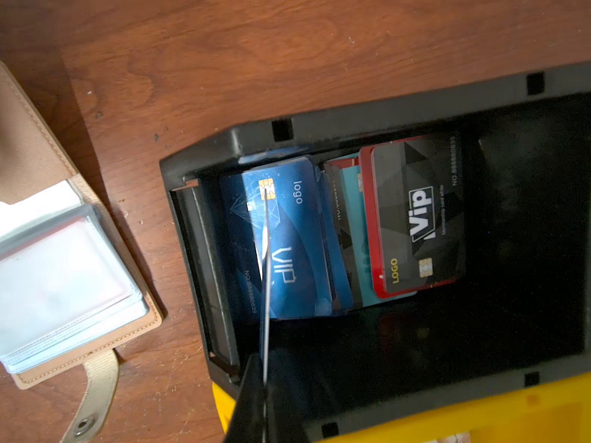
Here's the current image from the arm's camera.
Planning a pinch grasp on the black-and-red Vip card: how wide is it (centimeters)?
approx. 6.0 cm

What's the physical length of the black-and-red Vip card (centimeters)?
approx. 8.7 cm

